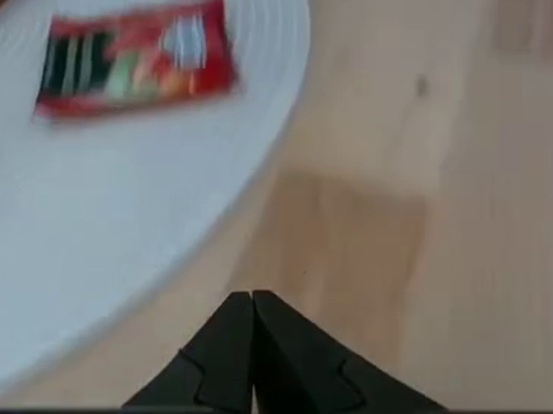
Report the depth value at point [242, 172].
[1] 16.9 cm [2] 68.2 cm [3] 42.8 cm [4] 26.9 cm
-> [1] 16.9 cm
the depth at point [49, 99]?
[1] 19.5 cm [2] 40.8 cm [3] 178.0 cm [4] 85.2 cm
-> [1] 19.5 cm
What depth does the camera see point [421, 270] at?
[1] 8.8 cm [2] 24.2 cm [3] 40.2 cm [4] 14.6 cm
-> [4] 14.6 cm
Does point [84, 139] or point [416, 35] sit farther from the camera?
[1] point [84, 139] [2] point [416, 35]
-> [2] point [416, 35]
Please tell me the depth of point [143, 376] as seen from the camera.
[1] 27.6 cm [2] 60.5 cm [3] 12.5 cm [4] 5.7 cm
-> [3] 12.5 cm
What's the distance to point [134, 321] from the camera position?
[1] 46.7 cm [2] 13.5 cm [3] 7.3 cm [4] 25.1 cm
-> [2] 13.5 cm
Report the point-to-point distance between point [49, 99] and point [143, 376].
[1] 23.5 cm [2] 43.1 cm [3] 79.0 cm [4] 12.8 cm
-> [4] 12.8 cm
